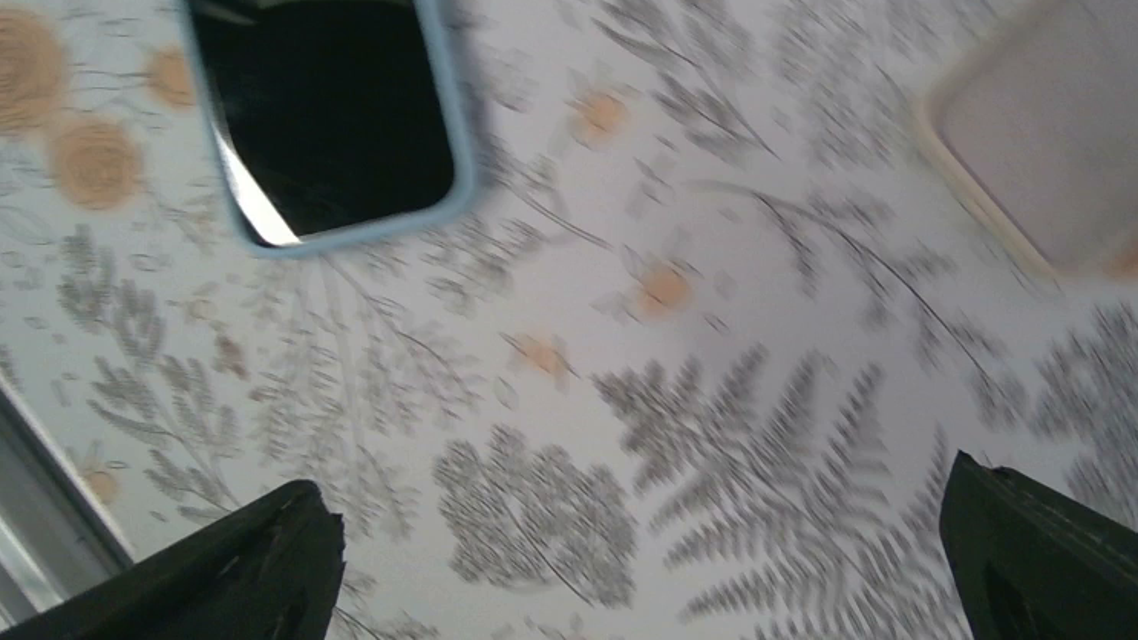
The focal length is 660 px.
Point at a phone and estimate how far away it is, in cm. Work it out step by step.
Position in the image: (317, 57)
Edges: (198, 89), (457, 26)
Apparent span = √((457 − 198)² + (89 − 26)²) = 267 px
True span ≈ 8.3 cm
Distance = focal length × true span / apparent span = 660 × 8.3 / 267 = 20.5 cm
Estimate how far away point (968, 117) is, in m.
0.205
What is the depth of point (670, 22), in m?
0.205
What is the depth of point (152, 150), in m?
0.208
